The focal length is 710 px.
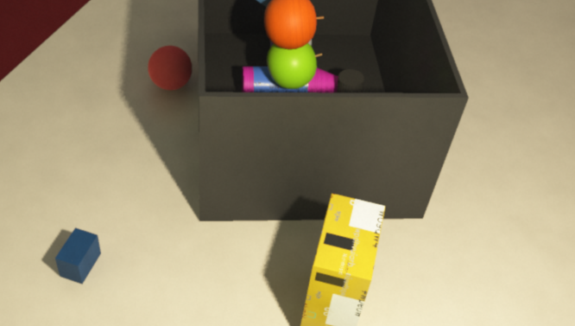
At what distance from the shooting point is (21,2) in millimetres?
2717

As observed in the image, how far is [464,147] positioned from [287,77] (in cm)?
29.0

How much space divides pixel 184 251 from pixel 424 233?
31.7 cm

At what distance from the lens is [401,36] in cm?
103.3

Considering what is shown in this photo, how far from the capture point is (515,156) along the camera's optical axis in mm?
1053

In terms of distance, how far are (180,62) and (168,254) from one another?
12.12 inches

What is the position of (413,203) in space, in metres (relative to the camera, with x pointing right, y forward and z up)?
(0.166, 0.931, -0.053)

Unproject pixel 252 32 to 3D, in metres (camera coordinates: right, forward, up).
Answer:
(-0.059, 1.189, 0.219)

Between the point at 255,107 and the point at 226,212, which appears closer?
the point at 255,107

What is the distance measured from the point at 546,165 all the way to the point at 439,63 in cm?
28.9

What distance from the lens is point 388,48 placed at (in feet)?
3.602

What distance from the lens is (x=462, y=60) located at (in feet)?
3.928

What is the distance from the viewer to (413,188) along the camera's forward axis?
0.907 metres

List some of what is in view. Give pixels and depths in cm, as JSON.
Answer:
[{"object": "ball", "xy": [170, 67], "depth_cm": 103.5}, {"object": "block", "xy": [78, 255], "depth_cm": 82.2}]

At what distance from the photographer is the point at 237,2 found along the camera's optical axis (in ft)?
3.745

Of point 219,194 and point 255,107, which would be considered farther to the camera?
point 219,194

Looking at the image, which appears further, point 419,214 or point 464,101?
point 419,214

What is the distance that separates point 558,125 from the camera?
110.7 cm
